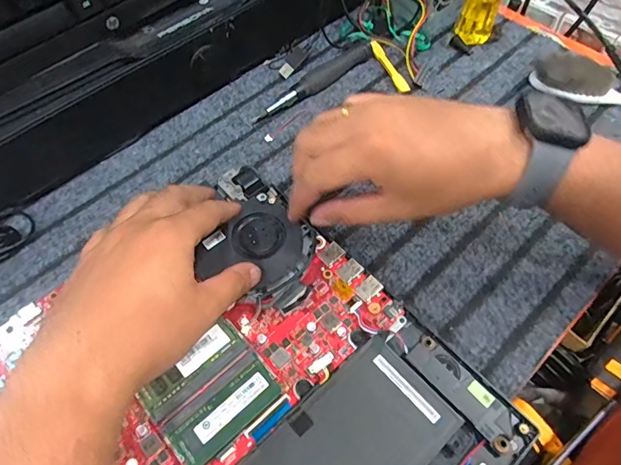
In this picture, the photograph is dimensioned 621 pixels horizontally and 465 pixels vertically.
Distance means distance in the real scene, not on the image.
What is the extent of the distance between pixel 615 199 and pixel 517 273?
0.334 feet

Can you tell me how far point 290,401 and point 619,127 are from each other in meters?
0.383

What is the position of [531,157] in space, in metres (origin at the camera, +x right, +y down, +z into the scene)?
(0.123, -0.042, 0.250)

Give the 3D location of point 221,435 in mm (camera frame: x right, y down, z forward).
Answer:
(-53, 122, 268)

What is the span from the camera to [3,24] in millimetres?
311

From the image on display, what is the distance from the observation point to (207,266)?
1.067 feet

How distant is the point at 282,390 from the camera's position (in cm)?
28.2

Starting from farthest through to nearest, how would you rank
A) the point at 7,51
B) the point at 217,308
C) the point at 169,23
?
the point at 169,23
the point at 7,51
the point at 217,308

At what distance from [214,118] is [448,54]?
0.249 meters

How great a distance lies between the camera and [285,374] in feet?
0.942

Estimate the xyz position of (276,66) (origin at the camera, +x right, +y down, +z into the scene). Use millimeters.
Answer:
(-36, -172, 463)

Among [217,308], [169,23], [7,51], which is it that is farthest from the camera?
[169,23]

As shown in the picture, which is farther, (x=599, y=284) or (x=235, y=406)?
(x=599, y=284)

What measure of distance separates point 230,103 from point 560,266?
1.071ft

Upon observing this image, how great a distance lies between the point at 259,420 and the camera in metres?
0.274

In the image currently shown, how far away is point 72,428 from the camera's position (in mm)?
176

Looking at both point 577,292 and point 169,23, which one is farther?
point 169,23

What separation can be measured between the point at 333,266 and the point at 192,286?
12.0 cm

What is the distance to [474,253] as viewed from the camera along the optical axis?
34.9 centimetres

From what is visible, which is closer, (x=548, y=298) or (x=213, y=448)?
(x=213, y=448)

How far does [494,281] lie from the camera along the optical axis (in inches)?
13.24

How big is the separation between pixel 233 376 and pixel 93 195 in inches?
8.51

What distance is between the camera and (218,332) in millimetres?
300
